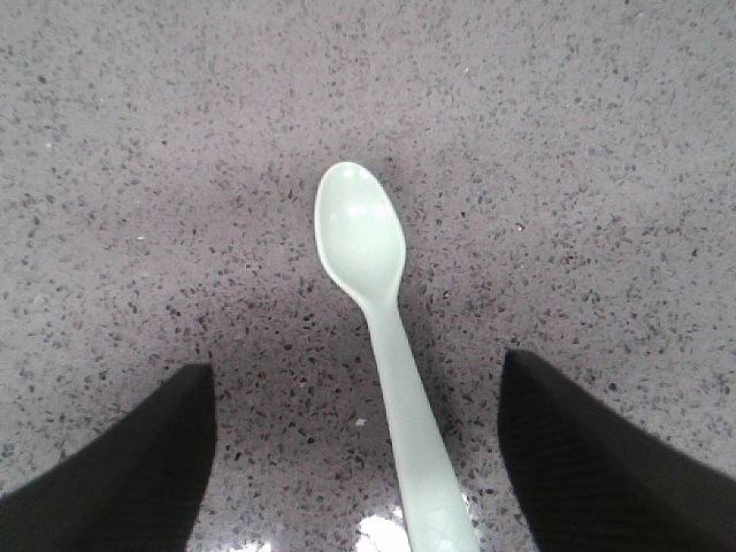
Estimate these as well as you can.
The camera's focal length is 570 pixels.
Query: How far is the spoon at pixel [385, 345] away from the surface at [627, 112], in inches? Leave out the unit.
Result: 6.2
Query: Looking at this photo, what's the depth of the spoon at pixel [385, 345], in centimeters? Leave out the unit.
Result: 22.0
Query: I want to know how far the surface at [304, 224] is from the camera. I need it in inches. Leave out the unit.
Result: 9.5
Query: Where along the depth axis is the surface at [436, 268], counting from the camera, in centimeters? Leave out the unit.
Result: 24.1
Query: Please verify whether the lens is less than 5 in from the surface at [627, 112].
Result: No
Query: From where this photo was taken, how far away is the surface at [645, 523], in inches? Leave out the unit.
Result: 2.6
